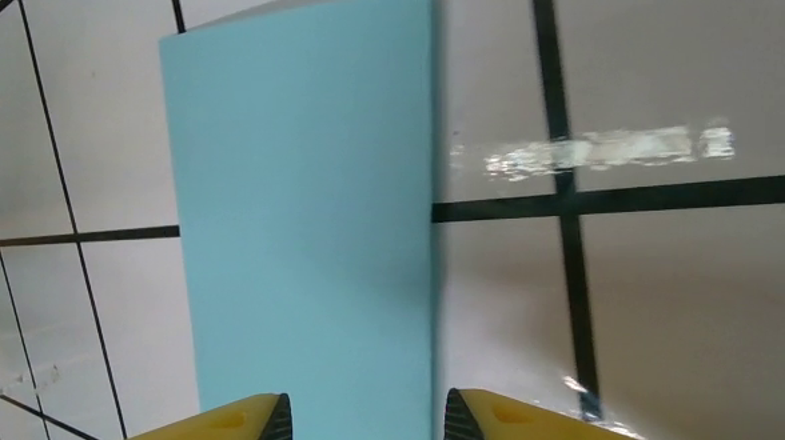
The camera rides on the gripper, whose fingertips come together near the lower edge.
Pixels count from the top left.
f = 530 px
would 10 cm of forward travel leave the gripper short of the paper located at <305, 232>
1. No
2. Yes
1

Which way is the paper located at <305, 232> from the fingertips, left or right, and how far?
1.6 cm to the left.

